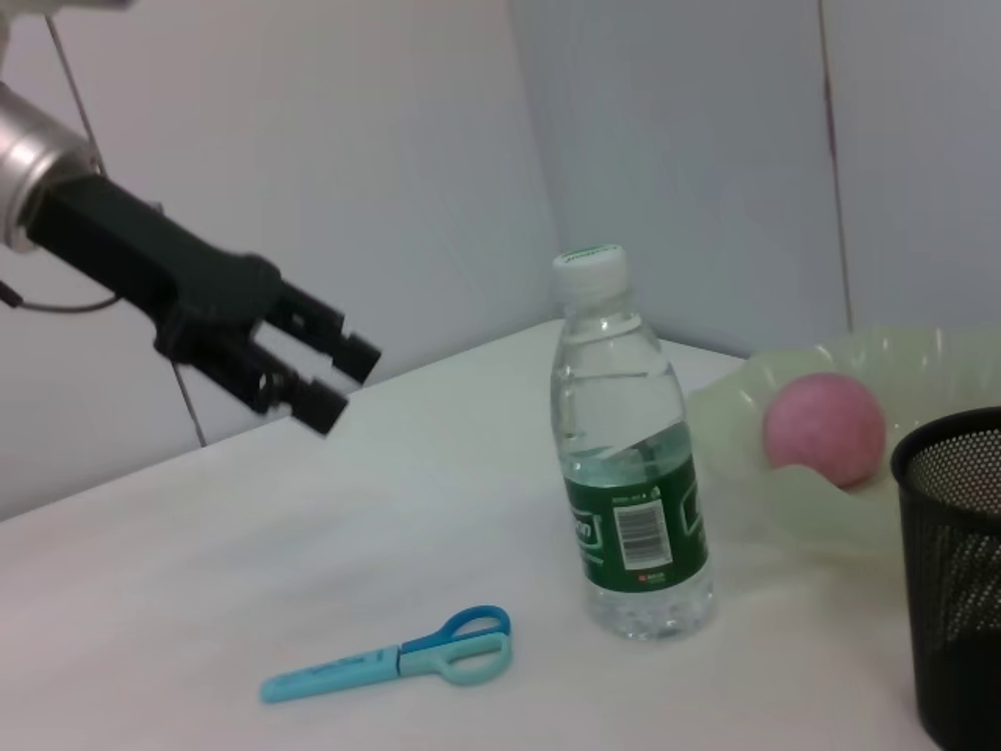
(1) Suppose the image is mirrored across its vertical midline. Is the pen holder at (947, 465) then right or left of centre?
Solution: left
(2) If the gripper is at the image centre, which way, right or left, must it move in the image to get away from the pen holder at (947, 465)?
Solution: left
